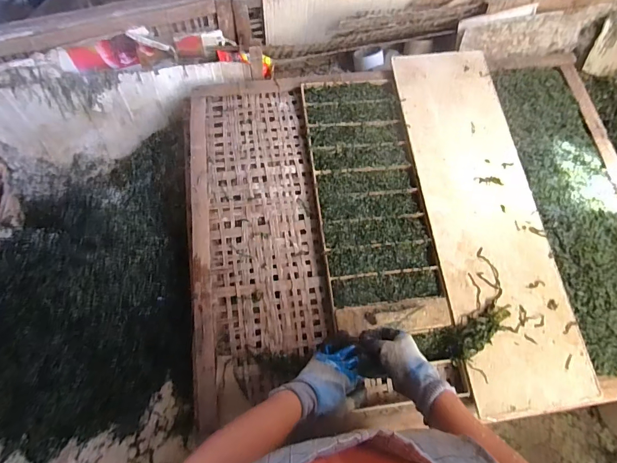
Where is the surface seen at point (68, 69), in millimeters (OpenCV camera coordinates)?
(-572, -386, 853)

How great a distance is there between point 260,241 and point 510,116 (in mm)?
660

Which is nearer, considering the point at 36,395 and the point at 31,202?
the point at 36,395

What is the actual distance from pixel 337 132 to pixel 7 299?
2.446ft

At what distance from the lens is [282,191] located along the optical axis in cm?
78.8

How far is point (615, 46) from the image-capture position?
109.9 cm

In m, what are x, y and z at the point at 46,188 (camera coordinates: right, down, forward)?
(-0.703, -0.117, 0.958)

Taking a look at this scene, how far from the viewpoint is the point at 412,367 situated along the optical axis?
0.517m

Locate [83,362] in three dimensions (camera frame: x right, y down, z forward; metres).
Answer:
(-0.410, 0.240, 0.652)

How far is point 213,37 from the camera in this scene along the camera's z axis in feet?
2.912

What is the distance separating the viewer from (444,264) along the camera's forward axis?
0.730 meters

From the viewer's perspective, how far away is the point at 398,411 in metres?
0.648

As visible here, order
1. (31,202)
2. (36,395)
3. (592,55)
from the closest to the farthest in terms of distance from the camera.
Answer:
(36,395) → (31,202) → (592,55)

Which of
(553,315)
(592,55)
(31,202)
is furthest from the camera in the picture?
(592,55)

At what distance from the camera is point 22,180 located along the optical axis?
0.944 m

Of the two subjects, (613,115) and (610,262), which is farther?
(613,115)

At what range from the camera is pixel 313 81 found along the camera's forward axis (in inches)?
34.56

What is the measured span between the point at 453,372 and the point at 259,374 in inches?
14.56

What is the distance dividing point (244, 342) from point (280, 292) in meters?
0.115

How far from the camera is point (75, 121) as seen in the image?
933 millimetres

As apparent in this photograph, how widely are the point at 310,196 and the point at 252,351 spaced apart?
340mm

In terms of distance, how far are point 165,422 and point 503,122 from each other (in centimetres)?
96.2

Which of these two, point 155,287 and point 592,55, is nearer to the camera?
point 155,287
